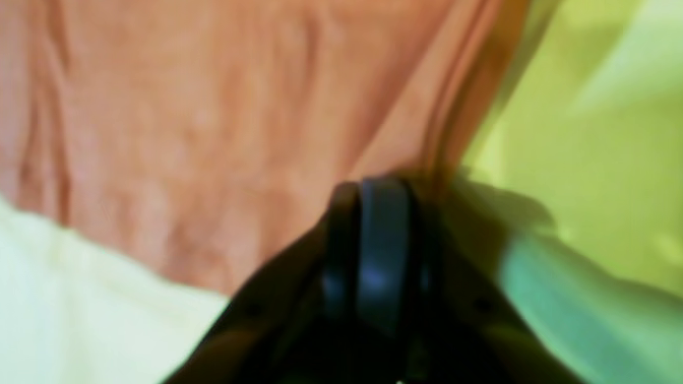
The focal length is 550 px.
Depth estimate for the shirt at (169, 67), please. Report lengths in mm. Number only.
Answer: 166
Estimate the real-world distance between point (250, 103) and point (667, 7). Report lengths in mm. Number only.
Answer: 101
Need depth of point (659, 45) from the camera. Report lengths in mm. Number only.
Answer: 102
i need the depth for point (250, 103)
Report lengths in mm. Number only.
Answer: 155
